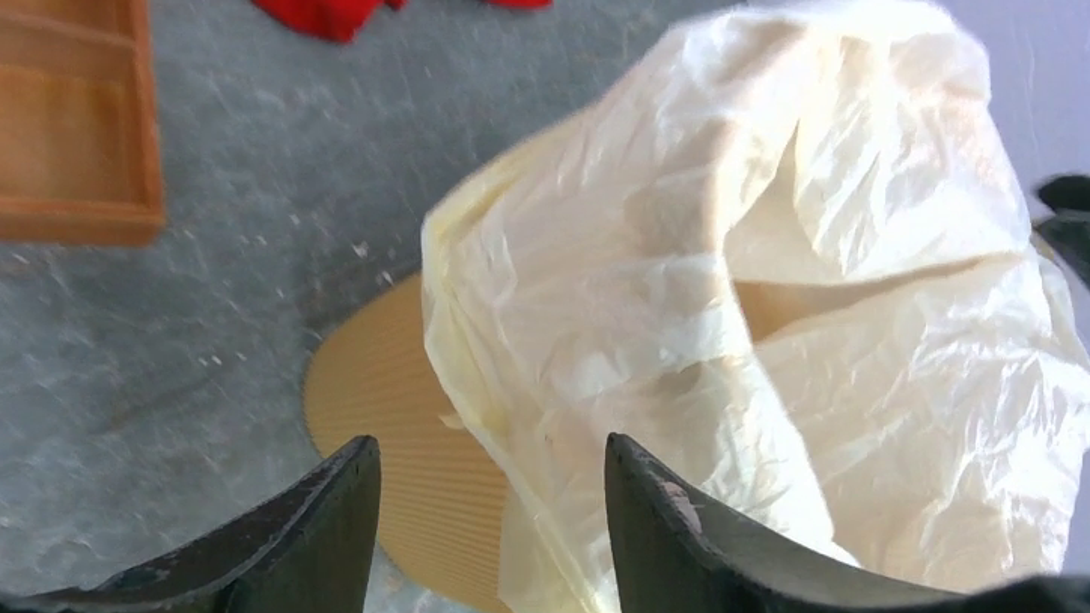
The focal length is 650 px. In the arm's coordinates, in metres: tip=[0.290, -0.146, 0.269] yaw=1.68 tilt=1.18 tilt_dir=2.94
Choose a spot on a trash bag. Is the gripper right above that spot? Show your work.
Trash bag: pixel (724, 342)
Going straight down, the gripper lands at: (210, 475)
Offset right in the image ~ 0.039 m
Offset up in the image ~ 0.021 m
Image right, in the arm's axes = (cos(yaw), sin(yaw)) = (cos(1.68), sin(1.68)) = (-0.109, 0.994)
Image up, in the arm's axes = (-sin(yaw), cos(yaw)) = (-0.994, -0.109)
Move = offset right * image right + offset up * image up = 0.039 * (-0.109, 0.994) + 0.021 * (-0.994, -0.109) = (-0.025, 0.036) m
Goal = tip + move = (0.290, -0.146) + (-0.025, 0.036) = (0.265, -0.110) m
Distance to move = sqrt((-0.025)**2 + 0.036**2) = 0.044 m
Lined up (within 0.02 m)? 0.044 >= 0.02, so no
